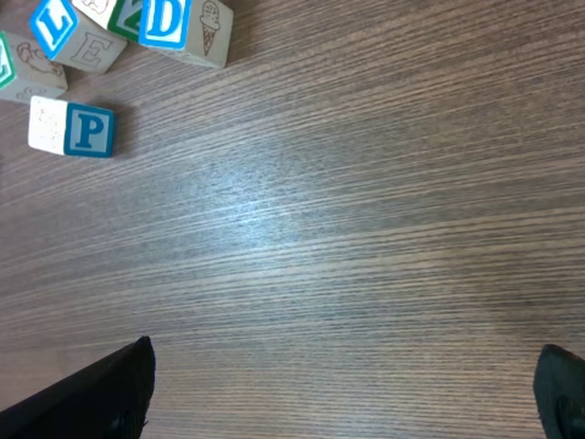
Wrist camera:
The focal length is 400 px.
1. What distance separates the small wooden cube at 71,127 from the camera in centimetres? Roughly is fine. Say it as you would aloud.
Twenty-two centimetres.
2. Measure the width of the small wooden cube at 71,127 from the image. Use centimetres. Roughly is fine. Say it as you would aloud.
Three centimetres.
